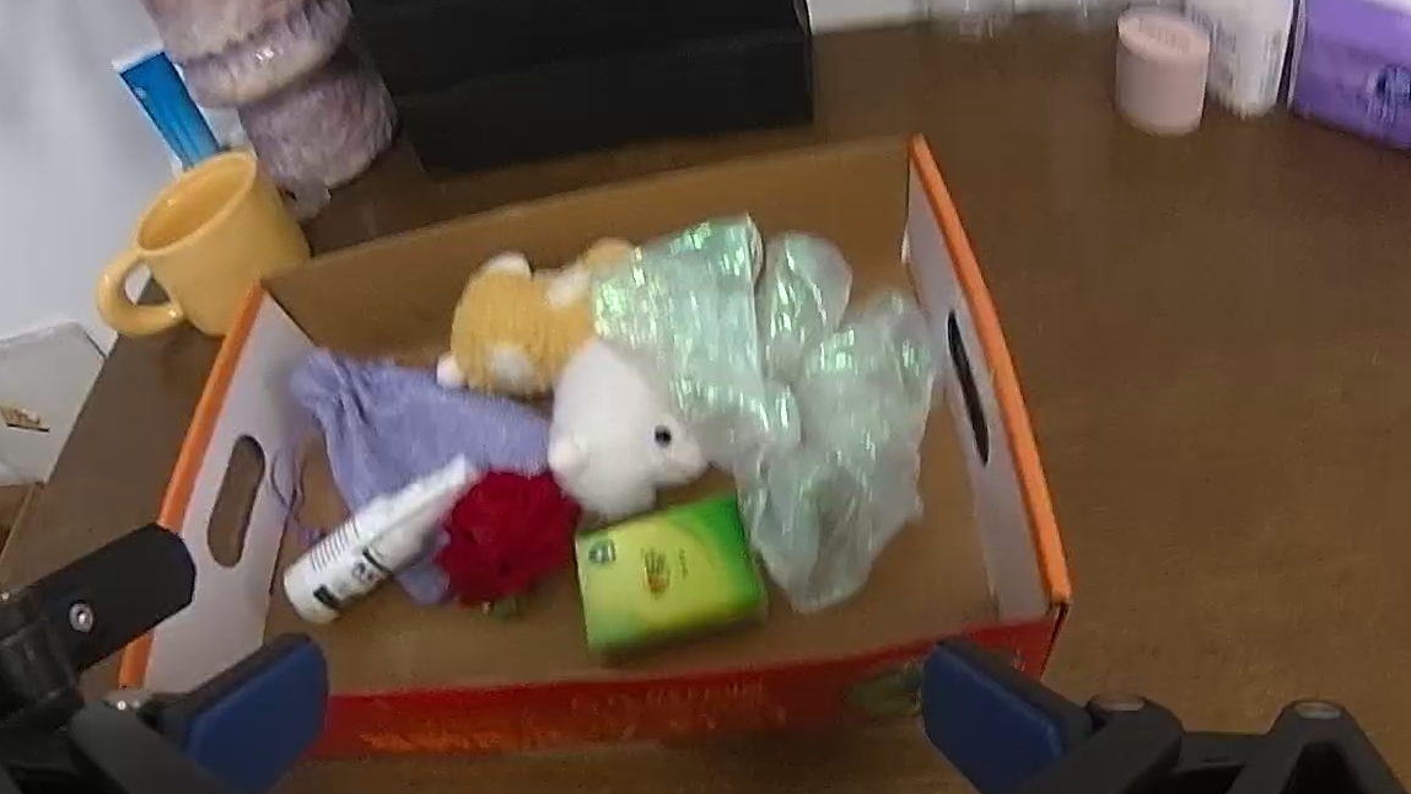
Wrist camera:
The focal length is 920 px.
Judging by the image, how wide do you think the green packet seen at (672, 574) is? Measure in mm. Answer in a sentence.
Side to side, the width of the green packet seen at (672, 574) is about 64 mm.
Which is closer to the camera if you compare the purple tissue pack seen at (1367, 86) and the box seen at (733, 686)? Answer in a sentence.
Between the purple tissue pack seen at (1367, 86) and the box seen at (733, 686), the one more in the foreground is the box.
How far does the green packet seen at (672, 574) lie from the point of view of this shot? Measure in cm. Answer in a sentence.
The distance between the lens and the green packet seen at (672, 574) is 32.9 cm.
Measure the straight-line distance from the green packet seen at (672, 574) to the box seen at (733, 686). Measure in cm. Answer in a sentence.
The segment joining the green packet seen at (672, 574) and the box seen at (733, 686) has a length of 7.7 cm.
